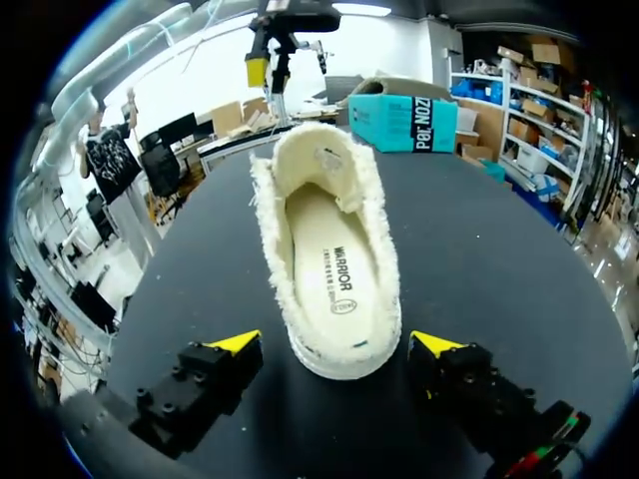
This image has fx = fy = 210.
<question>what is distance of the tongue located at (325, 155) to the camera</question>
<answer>121 mm</answer>
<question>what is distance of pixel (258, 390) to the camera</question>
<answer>117 mm</answer>
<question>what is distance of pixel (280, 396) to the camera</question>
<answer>114 mm</answer>
